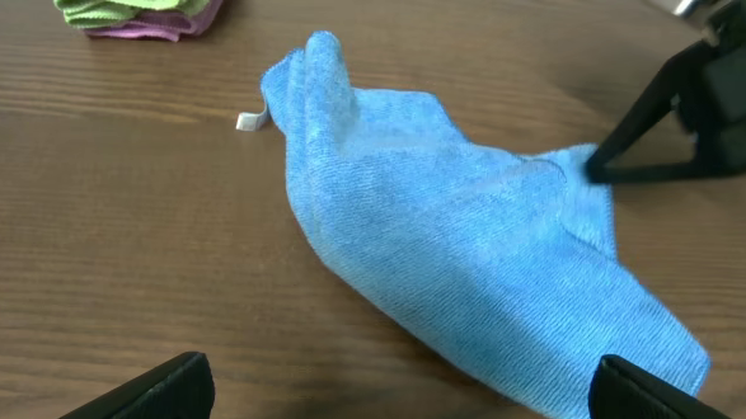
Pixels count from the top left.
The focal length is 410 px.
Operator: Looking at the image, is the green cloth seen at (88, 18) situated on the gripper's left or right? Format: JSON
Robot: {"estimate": "left"}
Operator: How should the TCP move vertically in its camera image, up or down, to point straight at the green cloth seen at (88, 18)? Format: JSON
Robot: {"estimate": "up"}
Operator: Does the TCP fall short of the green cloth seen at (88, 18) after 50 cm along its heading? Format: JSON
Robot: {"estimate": false}
